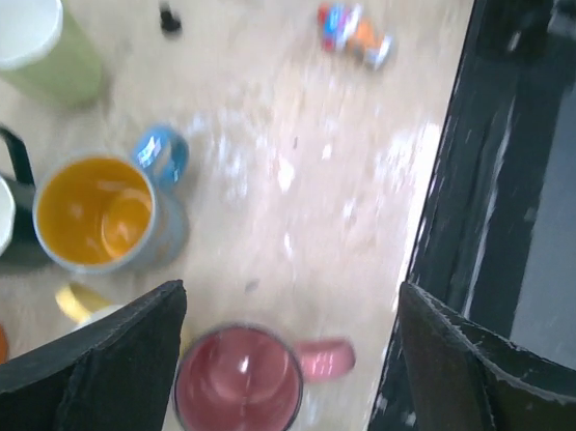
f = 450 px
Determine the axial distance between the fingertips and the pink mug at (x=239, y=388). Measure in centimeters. Approximately 7.2 cm.
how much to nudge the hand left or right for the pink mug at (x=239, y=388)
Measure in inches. Roughly 2.4 in to the left for the pink mug at (x=239, y=388).
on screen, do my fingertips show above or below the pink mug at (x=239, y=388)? The fingertips appear above the pink mug at (x=239, y=388) in the image.
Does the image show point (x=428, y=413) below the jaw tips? Yes.
